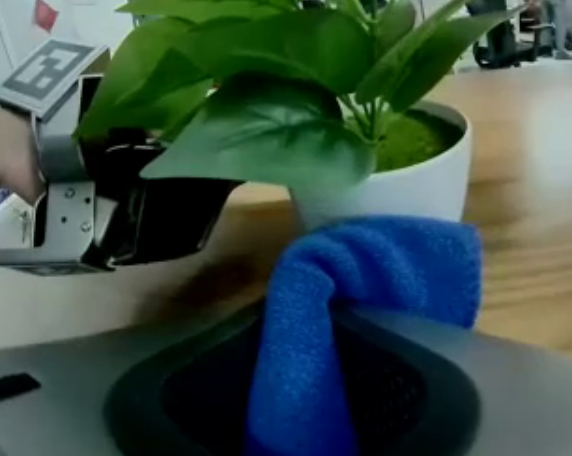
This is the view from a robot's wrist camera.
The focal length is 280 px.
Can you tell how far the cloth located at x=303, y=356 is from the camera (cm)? 9.1cm
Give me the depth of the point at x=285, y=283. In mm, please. 101mm
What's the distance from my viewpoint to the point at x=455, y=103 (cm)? 32.9cm
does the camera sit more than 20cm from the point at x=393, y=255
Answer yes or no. no
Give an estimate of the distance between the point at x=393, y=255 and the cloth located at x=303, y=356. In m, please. 0.047m
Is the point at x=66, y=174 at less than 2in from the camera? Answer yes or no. no
